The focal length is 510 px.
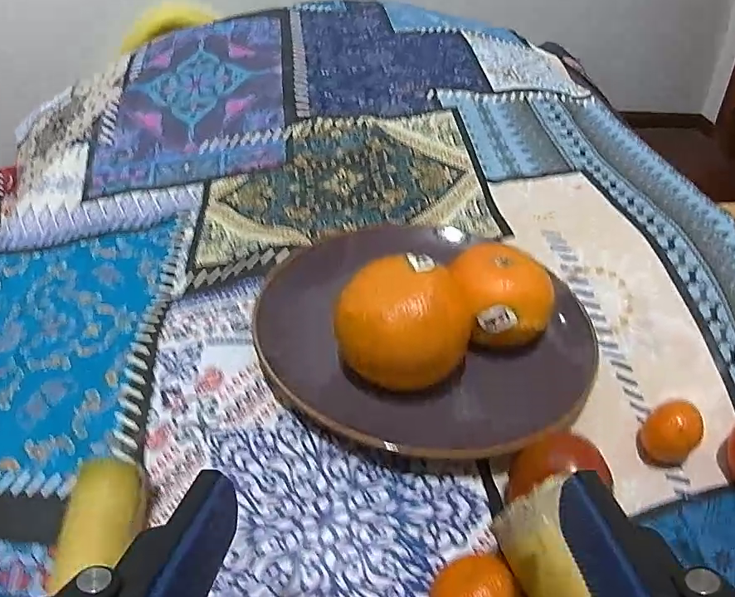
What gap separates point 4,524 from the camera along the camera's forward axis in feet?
0.62

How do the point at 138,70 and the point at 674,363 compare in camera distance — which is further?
the point at 138,70

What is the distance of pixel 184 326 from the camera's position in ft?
0.94

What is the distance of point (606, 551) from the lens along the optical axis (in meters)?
0.07

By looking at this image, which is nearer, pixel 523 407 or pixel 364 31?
pixel 523 407

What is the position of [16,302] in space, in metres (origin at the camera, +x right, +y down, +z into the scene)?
(-0.298, -0.004, 0.358)

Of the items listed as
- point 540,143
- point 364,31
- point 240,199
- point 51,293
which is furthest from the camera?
point 364,31

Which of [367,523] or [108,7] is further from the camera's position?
[108,7]

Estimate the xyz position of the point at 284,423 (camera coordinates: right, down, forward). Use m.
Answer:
(-0.040, 0.059, 0.237)

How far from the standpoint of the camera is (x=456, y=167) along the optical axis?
429 millimetres

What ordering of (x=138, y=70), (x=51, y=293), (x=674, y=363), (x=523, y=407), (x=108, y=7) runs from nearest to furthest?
(x=523, y=407) → (x=674, y=363) → (x=51, y=293) → (x=138, y=70) → (x=108, y=7)

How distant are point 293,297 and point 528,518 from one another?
18.7 cm

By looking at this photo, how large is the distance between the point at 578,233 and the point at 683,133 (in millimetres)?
2025

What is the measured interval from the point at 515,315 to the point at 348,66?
1.257 ft

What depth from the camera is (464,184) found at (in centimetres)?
41.6

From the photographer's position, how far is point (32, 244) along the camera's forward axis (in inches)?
15.35

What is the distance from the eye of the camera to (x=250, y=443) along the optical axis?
0.23 meters

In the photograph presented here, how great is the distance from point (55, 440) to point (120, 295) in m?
0.13

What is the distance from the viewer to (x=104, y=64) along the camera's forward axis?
1121 mm

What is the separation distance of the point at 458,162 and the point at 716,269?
9.15 inches

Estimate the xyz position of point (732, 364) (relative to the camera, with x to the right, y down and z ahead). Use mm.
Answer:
(226, 36, 256)

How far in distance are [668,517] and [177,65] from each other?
1.929 ft

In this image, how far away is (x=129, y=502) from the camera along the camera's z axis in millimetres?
187
